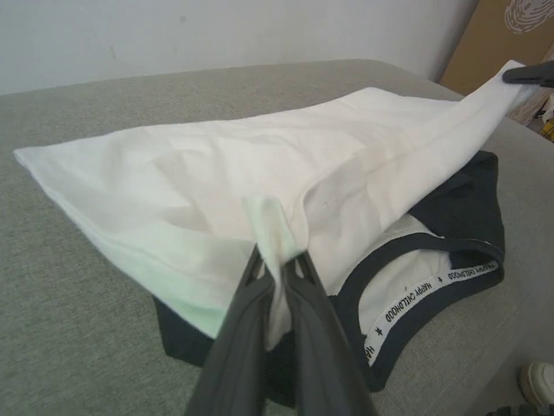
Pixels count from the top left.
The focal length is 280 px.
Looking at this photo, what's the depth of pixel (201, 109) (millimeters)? Around 304 millimeters.
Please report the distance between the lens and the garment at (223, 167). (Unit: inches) It's about 8.1 inches away.
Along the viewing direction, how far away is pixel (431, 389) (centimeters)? Pixel (431, 389) sits about 17.0 centimeters away.
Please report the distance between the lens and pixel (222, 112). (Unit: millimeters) Depth: 303 millimeters.
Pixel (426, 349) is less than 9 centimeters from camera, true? no
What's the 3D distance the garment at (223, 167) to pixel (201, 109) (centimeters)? ~13.1 centimeters
